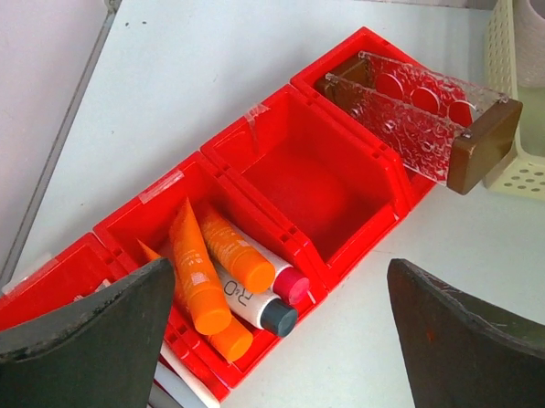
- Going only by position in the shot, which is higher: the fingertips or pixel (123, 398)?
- the fingertips
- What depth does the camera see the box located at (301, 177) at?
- 17.6 inches
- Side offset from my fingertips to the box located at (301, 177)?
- right by 0.9 inches
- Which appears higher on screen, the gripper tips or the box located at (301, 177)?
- the box located at (301, 177)
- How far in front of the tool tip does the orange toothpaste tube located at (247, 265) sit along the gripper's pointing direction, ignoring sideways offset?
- 3.7 inches
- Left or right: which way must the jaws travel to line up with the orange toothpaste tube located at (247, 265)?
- left
